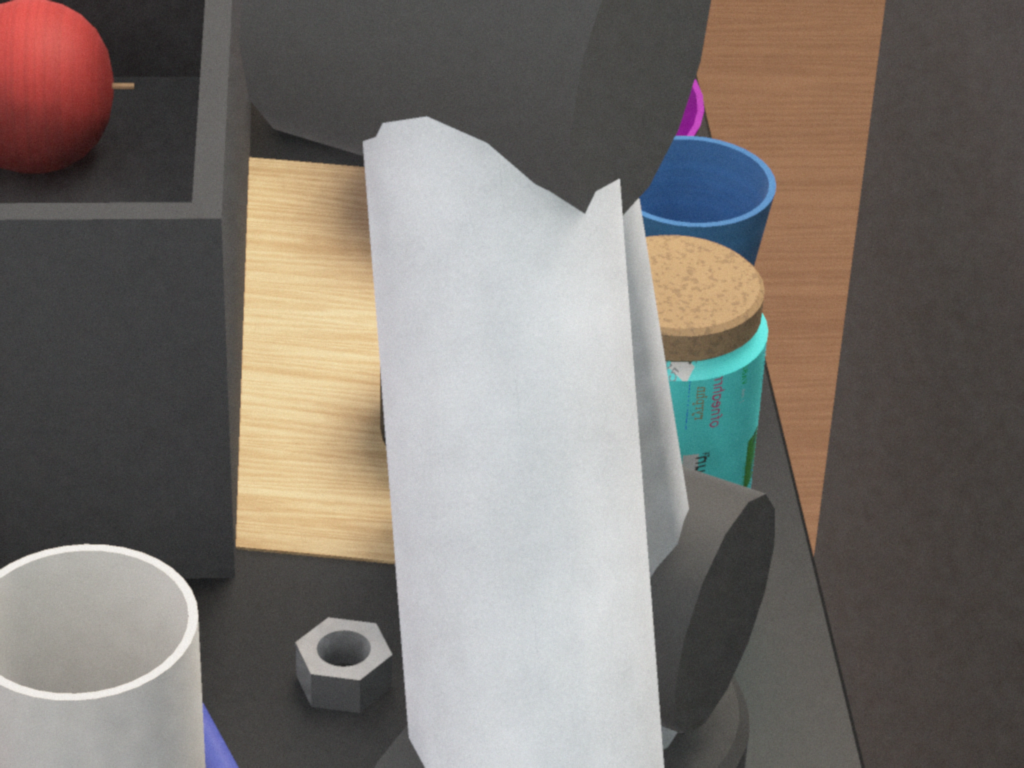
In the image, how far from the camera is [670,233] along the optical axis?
3.785ft

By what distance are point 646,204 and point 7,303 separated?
33.8 cm

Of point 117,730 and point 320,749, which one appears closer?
point 117,730

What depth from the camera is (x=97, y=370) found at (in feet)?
3.307

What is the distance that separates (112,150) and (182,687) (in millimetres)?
487

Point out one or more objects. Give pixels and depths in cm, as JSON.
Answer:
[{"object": "nut", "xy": [342, 649], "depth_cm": 103.0}]

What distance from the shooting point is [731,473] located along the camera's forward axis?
1.018 m

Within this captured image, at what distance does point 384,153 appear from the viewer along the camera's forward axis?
0.678 m

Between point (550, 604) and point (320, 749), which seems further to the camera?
point (320, 749)

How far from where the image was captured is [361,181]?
1.308 metres

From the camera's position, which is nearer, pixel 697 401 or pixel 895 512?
pixel 697 401

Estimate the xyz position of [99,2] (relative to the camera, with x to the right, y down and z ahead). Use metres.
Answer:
(-0.207, -0.191, 1.352)

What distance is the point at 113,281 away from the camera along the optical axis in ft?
3.230

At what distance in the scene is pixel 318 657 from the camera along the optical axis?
1.011 m

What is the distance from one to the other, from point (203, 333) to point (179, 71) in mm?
406

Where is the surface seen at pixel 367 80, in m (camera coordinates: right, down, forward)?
(-0.036, -0.075, 0.668)

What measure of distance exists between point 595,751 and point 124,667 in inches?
12.86

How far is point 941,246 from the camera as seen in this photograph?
5.229 ft
